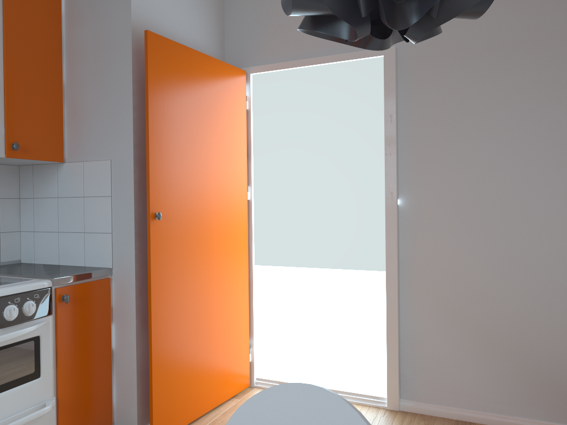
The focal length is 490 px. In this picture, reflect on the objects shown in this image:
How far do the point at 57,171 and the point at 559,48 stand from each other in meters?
2.66

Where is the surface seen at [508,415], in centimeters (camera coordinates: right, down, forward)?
(125, 109, 256)

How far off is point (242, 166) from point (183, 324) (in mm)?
1044

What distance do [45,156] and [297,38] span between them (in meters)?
1.62

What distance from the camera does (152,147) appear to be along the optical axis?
2.39 meters

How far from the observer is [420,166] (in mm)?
2731

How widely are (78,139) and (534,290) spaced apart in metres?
2.48

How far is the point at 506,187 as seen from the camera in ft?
8.37

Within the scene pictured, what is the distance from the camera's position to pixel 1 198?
2.67m

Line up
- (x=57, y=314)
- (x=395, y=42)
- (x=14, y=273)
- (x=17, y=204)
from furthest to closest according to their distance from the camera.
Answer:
(x=17, y=204) → (x=14, y=273) → (x=57, y=314) → (x=395, y=42)

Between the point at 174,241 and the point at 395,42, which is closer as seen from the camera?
the point at 395,42

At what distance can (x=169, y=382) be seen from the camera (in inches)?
97.8

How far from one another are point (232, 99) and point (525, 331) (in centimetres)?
206

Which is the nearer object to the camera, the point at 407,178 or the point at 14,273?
the point at 14,273

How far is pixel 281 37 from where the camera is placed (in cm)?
308

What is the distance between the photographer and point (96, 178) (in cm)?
253

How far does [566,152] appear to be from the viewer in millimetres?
2435

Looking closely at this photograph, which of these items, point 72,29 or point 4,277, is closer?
point 4,277

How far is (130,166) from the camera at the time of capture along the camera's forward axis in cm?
243

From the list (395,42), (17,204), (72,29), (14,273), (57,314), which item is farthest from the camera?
(17,204)

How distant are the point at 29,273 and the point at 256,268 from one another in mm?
14813

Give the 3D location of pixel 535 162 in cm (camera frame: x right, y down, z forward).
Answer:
(135, -23, 249)

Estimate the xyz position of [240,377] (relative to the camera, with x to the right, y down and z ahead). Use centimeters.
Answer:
(-17, 106, 305)
